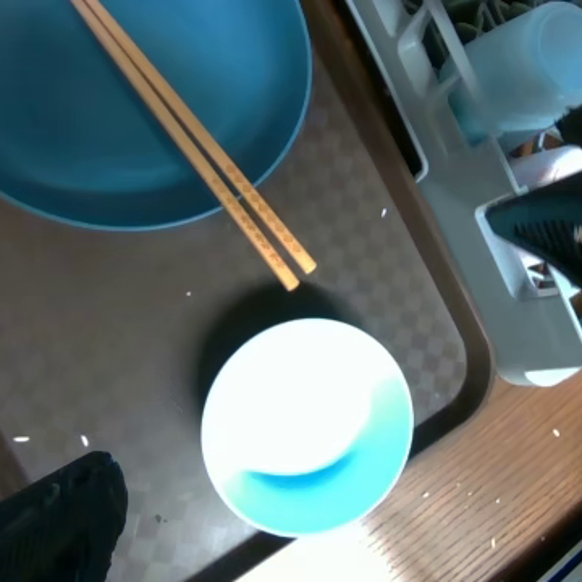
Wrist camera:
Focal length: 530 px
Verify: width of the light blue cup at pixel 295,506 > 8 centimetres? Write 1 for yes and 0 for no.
1
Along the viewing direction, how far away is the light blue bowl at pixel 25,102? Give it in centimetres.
The light blue bowl at pixel 25,102 sits about 29.7 centimetres away.
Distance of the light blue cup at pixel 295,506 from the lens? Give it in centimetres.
31.1 centimetres, roughly.
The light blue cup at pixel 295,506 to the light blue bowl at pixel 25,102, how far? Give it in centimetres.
Looks like 28.1 centimetres.
